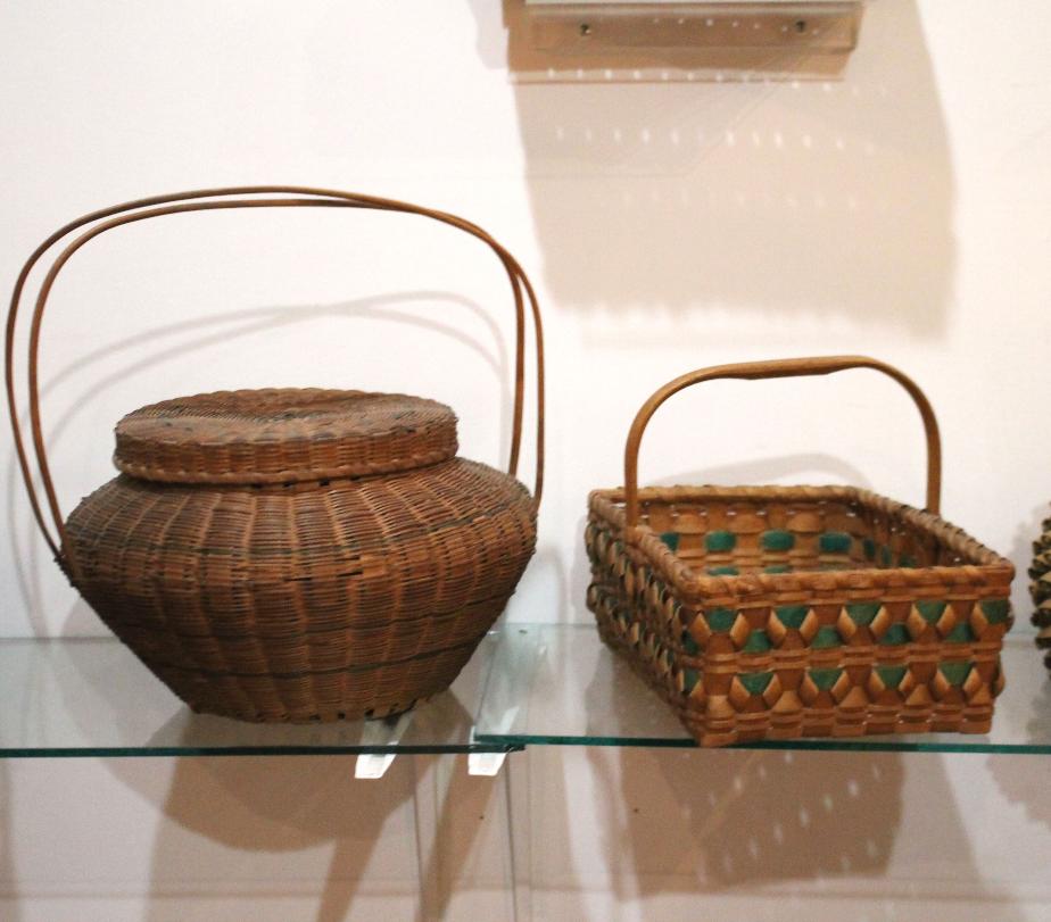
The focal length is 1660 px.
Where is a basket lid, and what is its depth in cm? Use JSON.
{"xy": [284, 435], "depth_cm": 97.6}
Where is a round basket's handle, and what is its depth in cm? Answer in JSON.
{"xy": [223, 204], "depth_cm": 108.9}
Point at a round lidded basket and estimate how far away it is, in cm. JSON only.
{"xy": [295, 534], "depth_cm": 95.9}
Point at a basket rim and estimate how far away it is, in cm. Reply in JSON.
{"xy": [807, 580], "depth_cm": 96.6}
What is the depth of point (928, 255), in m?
1.22
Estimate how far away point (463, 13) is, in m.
1.20
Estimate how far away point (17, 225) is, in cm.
122.9
